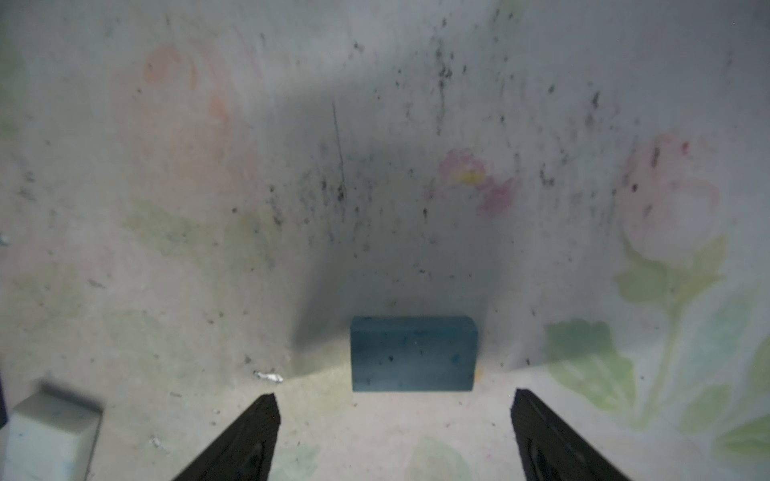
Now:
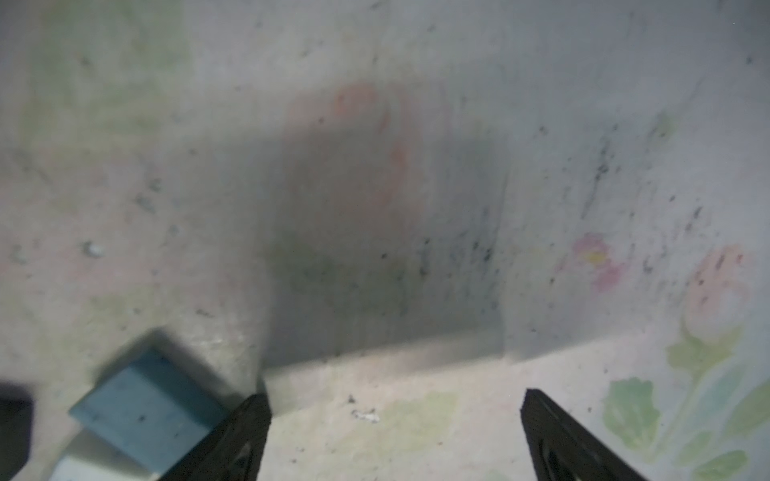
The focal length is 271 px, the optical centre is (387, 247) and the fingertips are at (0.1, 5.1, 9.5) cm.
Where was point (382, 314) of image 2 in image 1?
[251, 269]
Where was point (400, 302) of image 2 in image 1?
[264, 256]
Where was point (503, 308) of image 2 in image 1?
[377, 250]
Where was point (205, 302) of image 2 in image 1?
[95, 275]
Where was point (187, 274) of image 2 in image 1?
[75, 250]
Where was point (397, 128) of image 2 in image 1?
[207, 81]
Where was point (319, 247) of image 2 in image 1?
[173, 211]
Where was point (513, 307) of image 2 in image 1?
[388, 248]
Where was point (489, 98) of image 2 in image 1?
[289, 29]
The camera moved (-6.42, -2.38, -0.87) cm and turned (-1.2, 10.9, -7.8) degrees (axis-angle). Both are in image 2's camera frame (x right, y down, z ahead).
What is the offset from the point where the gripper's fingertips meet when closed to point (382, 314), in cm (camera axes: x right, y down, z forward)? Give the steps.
Match in image 1: (251, 269)
Lens distortion: small
Corrected for the turn = (251, 269) rotated by (1.2, -10.9, 7.8) degrees = (177, 241)
Shift in x = 177 - 382 = -205 px
Pixels from centre = 177 - 387 = -210 px
Depth = (focal length * move right - pixels from centre * move ahead) / shift = (271 * (-6.42) - (-210) * (-0.87)) / (-205) = (-1739.82 - 182.7) / (-205) = -1922.52 / (-205) = 9.4 cm
Right of the camera ≈ -0.2 cm
Down from the camera ≈ 2.1 cm
From the fingertips = (right, down, depth) - fingertips = (-0.2, 2.1, 9.4) - (0.1, 5.1, 9.5) = (-0.3, -3.0, -0.1) cm
Between the fingers? no
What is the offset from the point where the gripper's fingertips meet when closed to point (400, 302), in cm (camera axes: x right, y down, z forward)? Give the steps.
Match in image 1: (264, 256)
Lens distortion: small
Corrected for the turn = (264, 256) rotated by (1.2, -10.9, 7.8) degrees = (195, 229)
Shift in x = 195 - 400 = -205 px
Pixels from centre = 195 - 387 = -192 px
Depth = (focal length * move right - pixels from centre * move ahead) / shift = (271 * (-6.42) - (-192) * (-0.87)) / (-205) = (-1739.82 - 167.04) / (-205) = -1906.86 / (-205) = 9.3 cm
Right of the camera = (x - centre x) * depth / focal length = (400 - 387) * 9.3 / 271 = 0.4 cm
Down from the camera = (y - centre y) * depth / focal length = (302 - 247) * 9.3 / 271 = 1.9 cm
From the fingertips = (right, down, depth) - fingertips = (0.4, 1.9, 9.3) - (0.1, 5.1, 9.5) = (0.3, -3.2, -0.2) cm
Between the fingers? no
